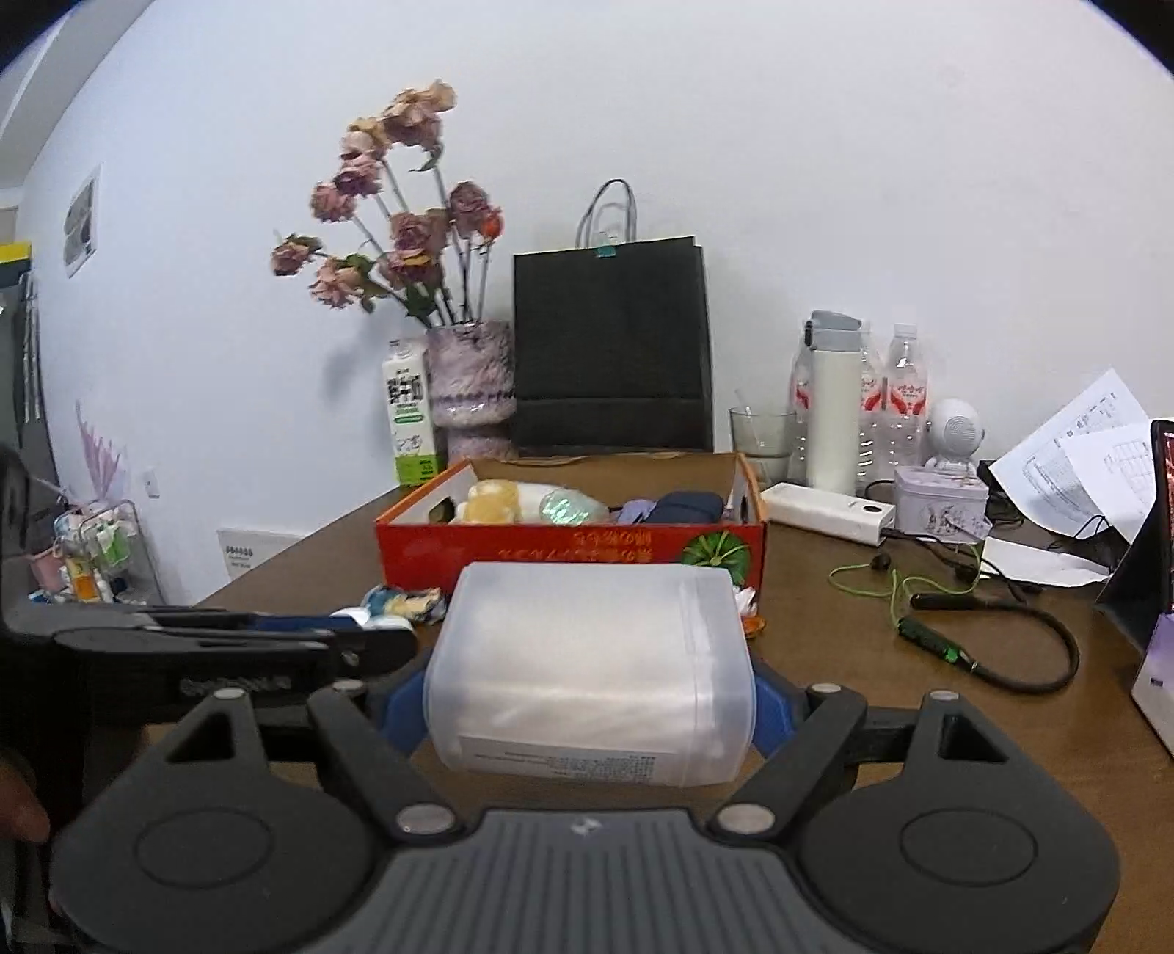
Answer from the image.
The power bank seen at [825, 509] and the black paper bag seen at [613, 352] sit about 31.6 centimeters from each other.
The nearer to the camera, of the red box and the power bank, is the red box.
Side to side, the width of the wide translucent plastic container is about 7.1 centimeters.
From the viewpoint of this photo, the black paper bag is 65.1 centimeters away.
Looking at the wide translucent plastic container and the milk carton, the camera sits closer to the wide translucent plastic container.
